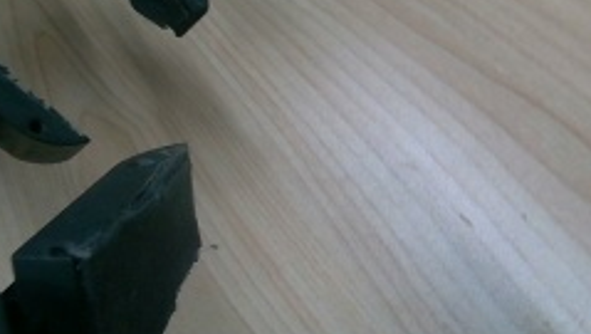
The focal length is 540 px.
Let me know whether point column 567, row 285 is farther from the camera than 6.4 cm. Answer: yes
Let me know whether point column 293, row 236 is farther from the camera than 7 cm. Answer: yes
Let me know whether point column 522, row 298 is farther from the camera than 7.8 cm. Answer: yes
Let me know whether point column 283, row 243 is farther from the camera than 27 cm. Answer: no
